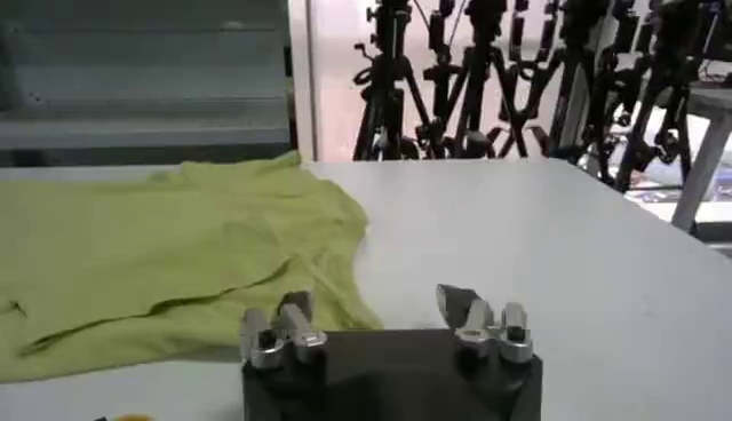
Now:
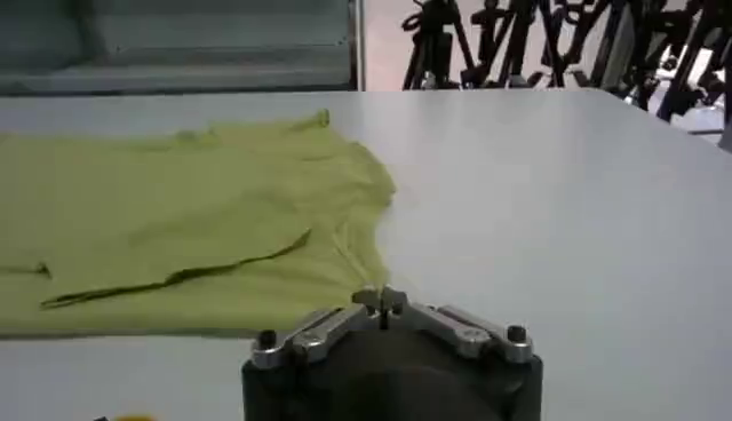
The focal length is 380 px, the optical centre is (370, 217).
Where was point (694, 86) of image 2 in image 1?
[651, 143]
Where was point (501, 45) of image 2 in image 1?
[457, 101]
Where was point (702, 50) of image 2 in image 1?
[656, 108]
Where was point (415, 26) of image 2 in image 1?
[366, 81]
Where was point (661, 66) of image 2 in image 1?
[616, 122]
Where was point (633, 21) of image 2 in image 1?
[586, 79]
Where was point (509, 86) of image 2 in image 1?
[467, 142]
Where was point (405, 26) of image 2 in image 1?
[357, 80]
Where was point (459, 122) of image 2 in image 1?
[393, 210]
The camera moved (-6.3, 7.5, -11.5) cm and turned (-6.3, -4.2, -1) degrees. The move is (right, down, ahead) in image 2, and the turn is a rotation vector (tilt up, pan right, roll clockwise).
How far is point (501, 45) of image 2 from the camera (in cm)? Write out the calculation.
In image 1: (457, 101)
Lens distortion: small
With the camera's turn undone = (457, 101) rotated by (6.3, 4.2, 1) degrees = (494, 52)
Shift in x = 494 − 501 = -7 px, too small to triangulate
Depth by eye ≈ 113.0 cm
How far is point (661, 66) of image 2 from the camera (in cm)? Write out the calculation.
In image 1: (616, 122)
Lens distortion: small
With the camera's turn undone = (616, 122) rotated by (6.3, 4.2, 1) degrees = (670, 75)
Shift in x = 670 − 661 = 9 px, too small to triangulate
Depth by eye ≈ 118.7 cm
